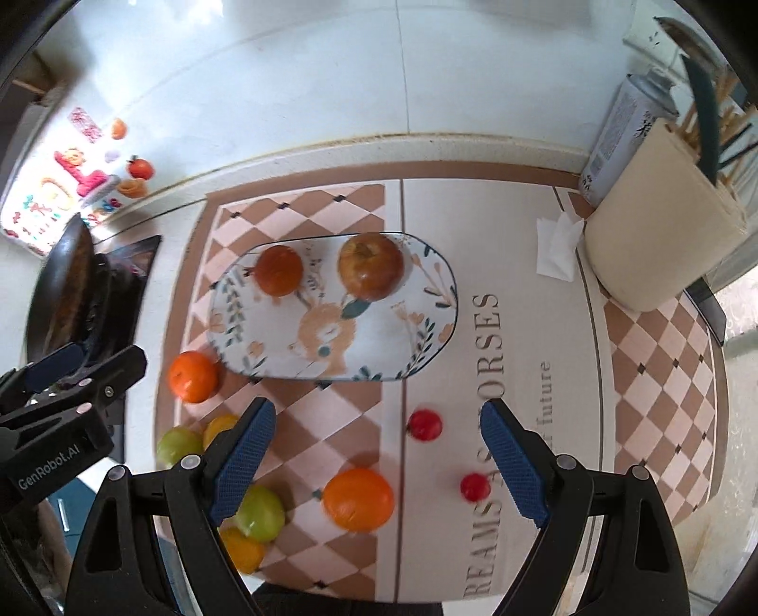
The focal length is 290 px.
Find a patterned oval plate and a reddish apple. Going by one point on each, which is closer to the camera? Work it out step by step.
Patterned oval plate: at (317, 332), depth ≈ 30.2 cm
Reddish apple: at (369, 264), depth ≈ 25.7 cm
Compare the depths: 25.7 < 30.2
Closer to the camera: reddish apple
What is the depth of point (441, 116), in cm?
30.0
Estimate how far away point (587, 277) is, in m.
0.29
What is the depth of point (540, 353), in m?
0.27
